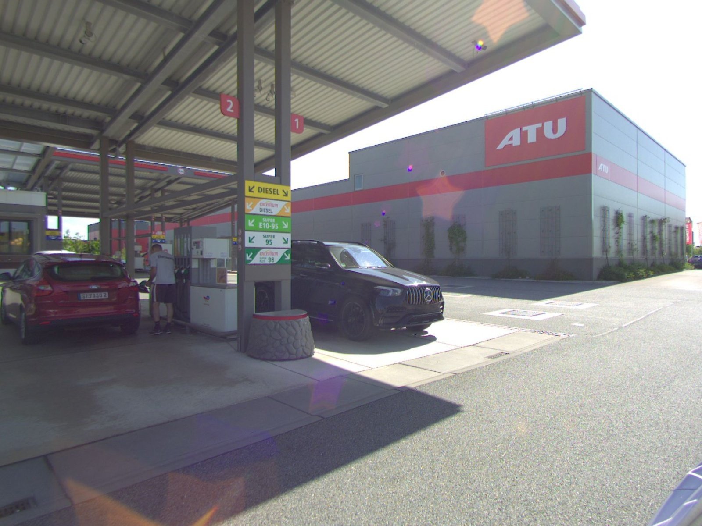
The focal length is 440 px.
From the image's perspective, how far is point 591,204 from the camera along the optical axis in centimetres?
2146

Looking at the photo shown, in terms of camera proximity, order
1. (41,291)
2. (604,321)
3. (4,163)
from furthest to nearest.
(4,163) → (604,321) → (41,291)

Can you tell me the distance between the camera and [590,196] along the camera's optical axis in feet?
70.4

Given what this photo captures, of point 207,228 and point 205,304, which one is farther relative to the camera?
point 207,228

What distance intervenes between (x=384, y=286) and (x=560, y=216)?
18363 mm

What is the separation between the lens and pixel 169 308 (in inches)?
326

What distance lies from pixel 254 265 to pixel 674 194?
127 feet

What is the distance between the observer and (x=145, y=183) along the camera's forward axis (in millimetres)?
30007

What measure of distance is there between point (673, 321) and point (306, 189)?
31.2m

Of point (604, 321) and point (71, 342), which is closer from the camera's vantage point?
point (71, 342)

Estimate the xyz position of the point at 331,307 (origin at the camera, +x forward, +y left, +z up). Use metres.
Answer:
(8.26, 0.37, -0.80)

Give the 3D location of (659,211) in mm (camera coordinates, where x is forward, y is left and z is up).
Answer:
(30640, -21795, 3478)

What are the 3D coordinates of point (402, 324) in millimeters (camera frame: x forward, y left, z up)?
(7368, -865, -998)

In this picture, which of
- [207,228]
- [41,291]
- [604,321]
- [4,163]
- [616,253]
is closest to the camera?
[41,291]

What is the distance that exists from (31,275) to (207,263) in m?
2.88

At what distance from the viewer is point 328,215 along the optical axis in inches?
1412

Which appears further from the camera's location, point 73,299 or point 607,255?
point 607,255

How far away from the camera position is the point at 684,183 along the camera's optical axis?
36.9 m

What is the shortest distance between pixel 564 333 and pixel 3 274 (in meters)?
11.0

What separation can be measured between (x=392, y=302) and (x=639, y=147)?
2727cm

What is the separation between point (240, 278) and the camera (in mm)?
6720

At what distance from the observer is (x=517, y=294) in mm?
15816

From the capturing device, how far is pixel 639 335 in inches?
313
